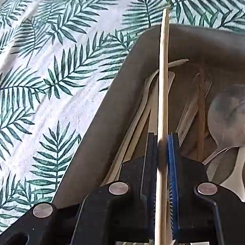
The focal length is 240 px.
the spot at pixel (87, 188) or the spot at pixel (7, 1) nearer to camera
That would be the spot at pixel (87, 188).
the spot at pixel (38, 56) or the spot at pixel (55, 108) nearer to camera
That would be the spot at pixel (55, 108).
the spot at pixel (229, 202) or the spot at pixel (86, 80) nearer to camera
That would be the spot at pixel (229, 202).
